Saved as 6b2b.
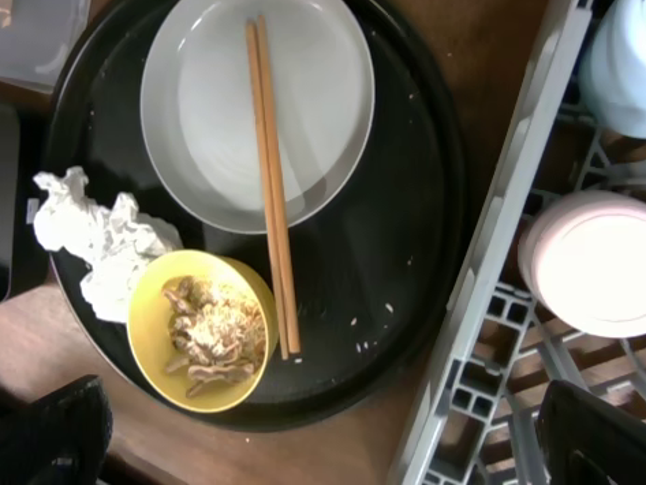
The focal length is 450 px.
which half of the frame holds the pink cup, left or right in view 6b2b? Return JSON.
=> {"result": "right"}
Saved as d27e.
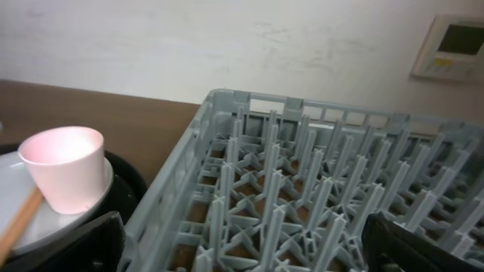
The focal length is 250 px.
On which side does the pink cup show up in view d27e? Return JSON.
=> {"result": "left"}
